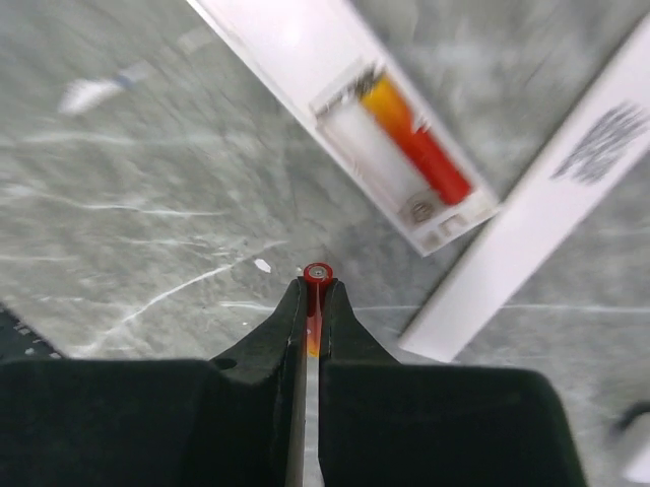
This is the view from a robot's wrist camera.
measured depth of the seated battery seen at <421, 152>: 11 centimetres.
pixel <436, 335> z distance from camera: 18 centimetres.
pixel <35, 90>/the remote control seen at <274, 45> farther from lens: Pixel <35, 90>.
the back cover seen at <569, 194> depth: 14 centimetres.
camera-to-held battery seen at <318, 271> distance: 14 centimetres.
